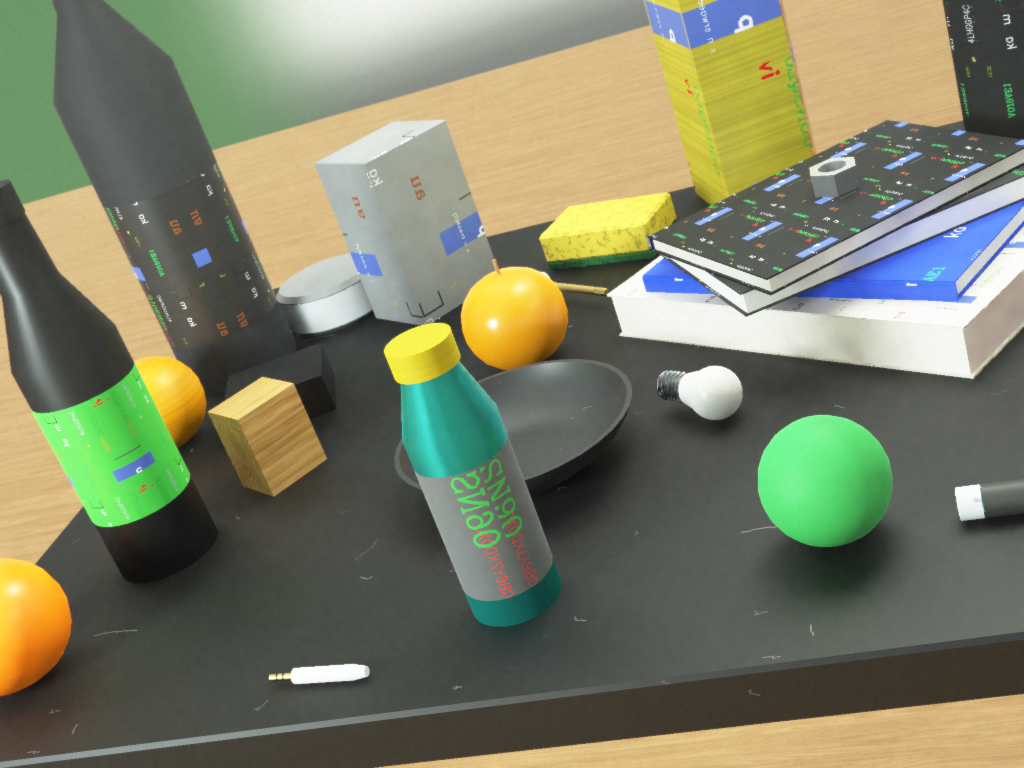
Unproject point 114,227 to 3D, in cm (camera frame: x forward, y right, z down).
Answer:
(91.9, -28.6, -11.3)

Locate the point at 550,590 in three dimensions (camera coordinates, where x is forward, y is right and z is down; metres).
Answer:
(0.583, 0.018, 0.094)

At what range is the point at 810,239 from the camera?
69.1cm

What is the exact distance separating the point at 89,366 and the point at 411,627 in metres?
0.23

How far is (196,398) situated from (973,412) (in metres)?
0.51

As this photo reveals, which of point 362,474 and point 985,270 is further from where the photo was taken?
point 362,474

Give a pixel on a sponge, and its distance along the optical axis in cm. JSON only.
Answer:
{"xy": [606, 231], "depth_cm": 92.3}

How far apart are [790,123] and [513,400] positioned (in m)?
0.31

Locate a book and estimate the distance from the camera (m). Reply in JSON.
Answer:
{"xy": [828, 230], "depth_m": 0.694}

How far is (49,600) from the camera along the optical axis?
65.4cm

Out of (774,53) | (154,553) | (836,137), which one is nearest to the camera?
(154,553)

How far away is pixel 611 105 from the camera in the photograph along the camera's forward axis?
411.4 cm

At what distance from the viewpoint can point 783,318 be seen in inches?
28.05

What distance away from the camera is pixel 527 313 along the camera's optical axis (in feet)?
2.57

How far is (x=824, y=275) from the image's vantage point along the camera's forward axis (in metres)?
0.69

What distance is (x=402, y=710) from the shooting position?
0.55 meters

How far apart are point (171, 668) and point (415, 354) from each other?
23.1 centimetres

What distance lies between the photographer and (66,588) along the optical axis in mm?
754

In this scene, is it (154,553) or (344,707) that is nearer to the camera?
(344,707)
